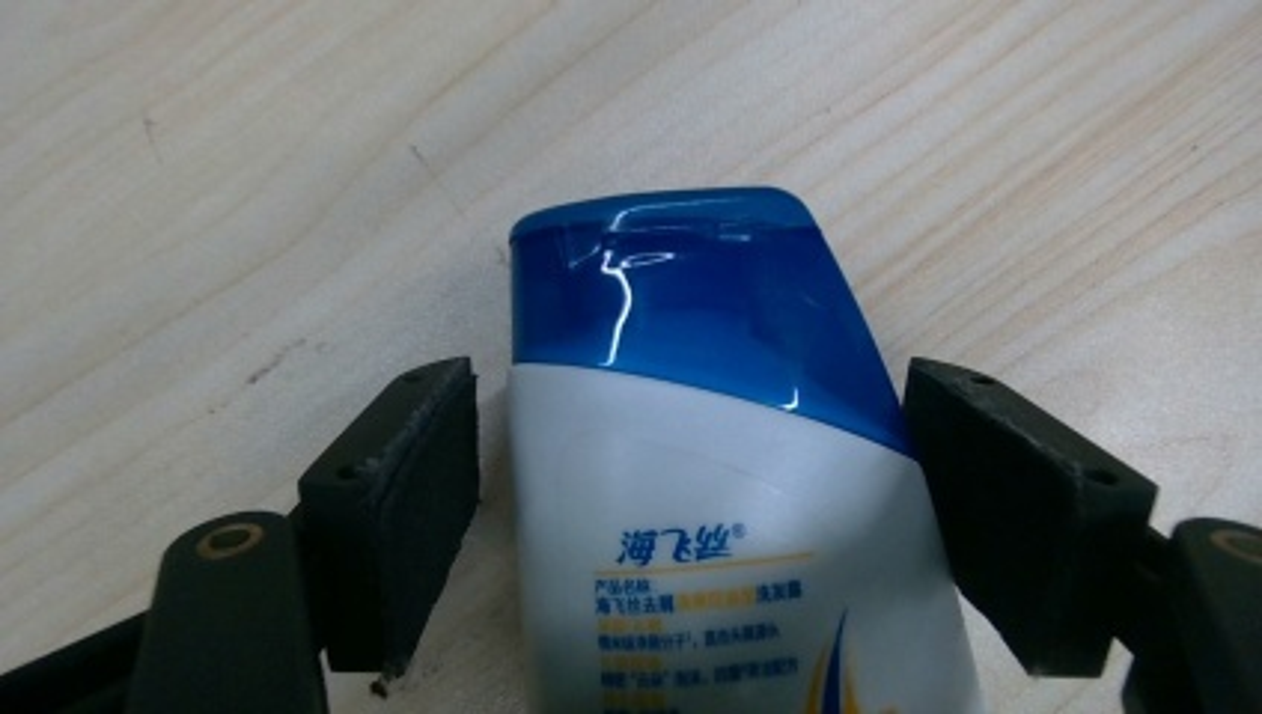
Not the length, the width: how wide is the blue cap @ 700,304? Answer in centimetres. I'd put it at 2.7 centimetres.
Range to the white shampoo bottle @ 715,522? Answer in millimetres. The white shampoo bottle @ 715,522 sits about 76 millimetres away.
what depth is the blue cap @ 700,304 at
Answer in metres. I'd say 0.081 metres.
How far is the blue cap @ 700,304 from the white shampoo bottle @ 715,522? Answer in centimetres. Roughly 2.6 centimetres.
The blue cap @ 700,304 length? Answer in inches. Around 1.8 inches long.
